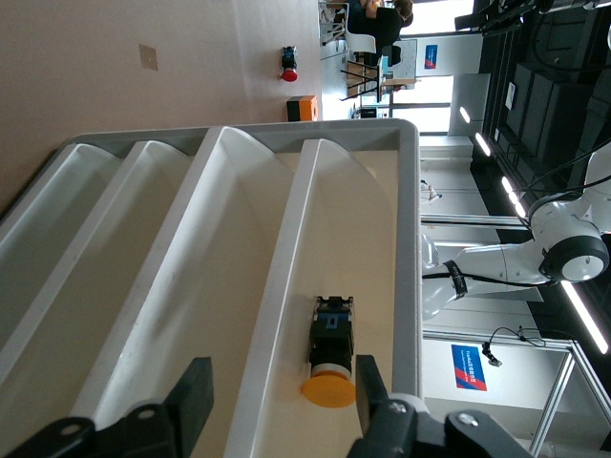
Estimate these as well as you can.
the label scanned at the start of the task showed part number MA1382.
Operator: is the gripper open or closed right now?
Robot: the gripper is open, with its two black fingers spread apart.
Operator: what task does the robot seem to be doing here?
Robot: picking or sorting push buttons with a divided tray
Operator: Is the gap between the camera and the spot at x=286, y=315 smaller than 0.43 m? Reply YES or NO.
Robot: YES
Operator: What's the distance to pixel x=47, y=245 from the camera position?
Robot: In camera coordinates, pixel x=47, y=245 has a depth of 0.271 m.
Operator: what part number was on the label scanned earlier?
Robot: the label showed part number MA1382.
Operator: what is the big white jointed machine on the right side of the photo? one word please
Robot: robot
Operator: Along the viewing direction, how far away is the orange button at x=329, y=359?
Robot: The estimated depth of the orange button at x=329, y=359 from the camera is 0.222 m.
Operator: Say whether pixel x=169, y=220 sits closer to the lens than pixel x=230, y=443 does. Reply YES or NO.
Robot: NO
